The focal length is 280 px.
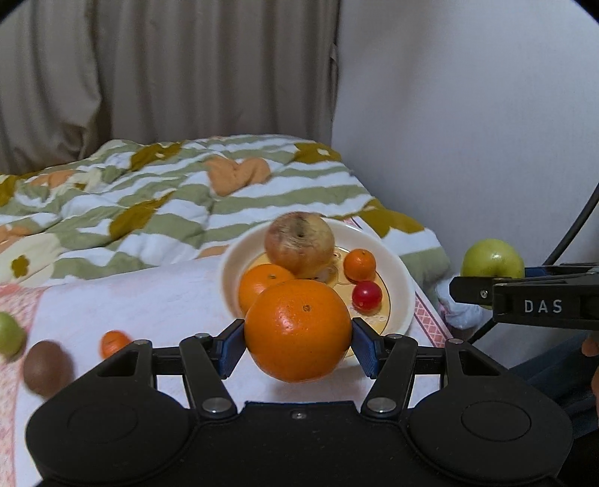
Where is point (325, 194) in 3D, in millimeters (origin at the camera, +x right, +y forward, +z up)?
(75, 804, 198)

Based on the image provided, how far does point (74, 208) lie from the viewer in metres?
0.657

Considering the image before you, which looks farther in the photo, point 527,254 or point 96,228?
point 96,228

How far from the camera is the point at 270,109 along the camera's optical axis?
1276 mm

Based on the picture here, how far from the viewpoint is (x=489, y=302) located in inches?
5.40

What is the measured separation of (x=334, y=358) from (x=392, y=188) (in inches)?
37.60

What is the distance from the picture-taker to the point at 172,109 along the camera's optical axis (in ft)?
3.582

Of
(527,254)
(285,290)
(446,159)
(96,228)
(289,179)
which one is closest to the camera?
(285,290)

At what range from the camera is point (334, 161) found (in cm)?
99.1

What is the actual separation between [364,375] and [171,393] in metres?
0.172

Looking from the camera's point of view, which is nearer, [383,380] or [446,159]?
[383,380]

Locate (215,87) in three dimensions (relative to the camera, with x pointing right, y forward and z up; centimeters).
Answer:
(-39.2, 107.6, 81.4)

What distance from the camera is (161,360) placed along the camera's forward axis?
9.4 cm

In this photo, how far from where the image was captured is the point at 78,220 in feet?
2.038

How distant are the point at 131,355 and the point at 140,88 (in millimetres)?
1369

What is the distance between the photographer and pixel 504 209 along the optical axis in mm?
552

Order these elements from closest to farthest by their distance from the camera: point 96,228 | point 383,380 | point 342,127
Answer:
point 383,380, point 96,228, point 342,127

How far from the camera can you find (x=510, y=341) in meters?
0.577

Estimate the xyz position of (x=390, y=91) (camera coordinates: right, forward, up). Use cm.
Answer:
(32.4, 82.3, 60.4)

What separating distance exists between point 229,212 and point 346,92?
2.646ft

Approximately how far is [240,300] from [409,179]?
821 millimetres

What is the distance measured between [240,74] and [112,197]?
0.818 m

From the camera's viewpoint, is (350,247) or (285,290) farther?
(350,247)
